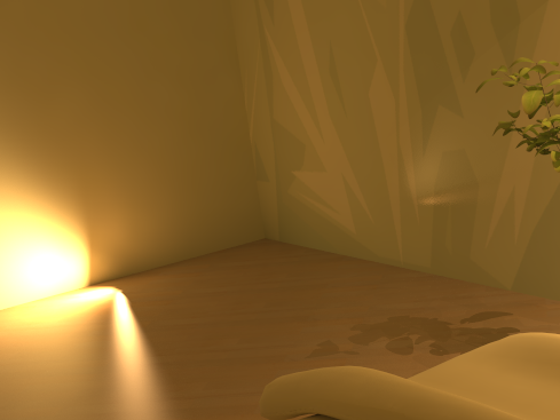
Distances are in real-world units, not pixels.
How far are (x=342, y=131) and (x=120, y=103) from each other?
966 mm

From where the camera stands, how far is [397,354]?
2986mm

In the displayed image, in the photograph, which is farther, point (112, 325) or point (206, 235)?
point (206, 235)

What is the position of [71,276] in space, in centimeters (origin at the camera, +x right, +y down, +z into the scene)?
(-87, 28, 431)

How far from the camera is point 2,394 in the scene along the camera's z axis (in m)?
3.14

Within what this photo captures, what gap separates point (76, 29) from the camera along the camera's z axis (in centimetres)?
424

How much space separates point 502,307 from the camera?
329 centimetres

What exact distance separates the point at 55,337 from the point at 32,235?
671 mm

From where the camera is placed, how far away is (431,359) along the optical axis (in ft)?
9.52

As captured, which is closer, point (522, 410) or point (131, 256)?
point (522, 410)

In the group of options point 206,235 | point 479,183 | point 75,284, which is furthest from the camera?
point 206,235

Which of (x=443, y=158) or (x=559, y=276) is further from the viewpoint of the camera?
(x=443, y=158)

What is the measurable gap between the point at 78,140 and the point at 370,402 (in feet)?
10.1

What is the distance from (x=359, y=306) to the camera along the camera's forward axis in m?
3.52

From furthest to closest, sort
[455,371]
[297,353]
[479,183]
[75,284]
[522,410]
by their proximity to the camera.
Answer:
1. [75,284]
2. [479,183]
3. [297,353]
4. [455,371]
5. [522,410]

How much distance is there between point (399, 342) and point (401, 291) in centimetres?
56

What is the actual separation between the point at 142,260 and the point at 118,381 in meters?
1.41

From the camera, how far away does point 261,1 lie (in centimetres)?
439

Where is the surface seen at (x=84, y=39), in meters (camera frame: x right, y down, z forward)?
(-0.79, -0.69, 4.26)

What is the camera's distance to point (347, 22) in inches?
154

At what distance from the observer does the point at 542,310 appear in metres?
3.19

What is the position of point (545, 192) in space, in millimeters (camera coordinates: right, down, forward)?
(851, -56, 3219)

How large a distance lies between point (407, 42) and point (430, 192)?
0.54 meters
